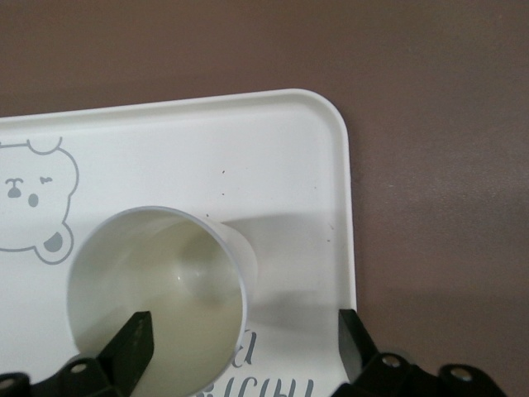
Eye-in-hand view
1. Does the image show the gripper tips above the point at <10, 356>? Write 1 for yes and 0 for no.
1.
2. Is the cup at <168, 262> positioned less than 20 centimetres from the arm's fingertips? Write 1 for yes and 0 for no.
1
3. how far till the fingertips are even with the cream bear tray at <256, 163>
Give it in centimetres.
Around 5.1 centimetres forward.
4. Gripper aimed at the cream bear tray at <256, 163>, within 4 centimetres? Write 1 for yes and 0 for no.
0
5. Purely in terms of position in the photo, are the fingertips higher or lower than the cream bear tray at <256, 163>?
In the photo, the fingertips appear lower than the cream bear tray at <256, 163>.
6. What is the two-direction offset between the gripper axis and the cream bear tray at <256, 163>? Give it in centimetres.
Move the gripper 0.5 centimetres right and 7.8 centimetres up.
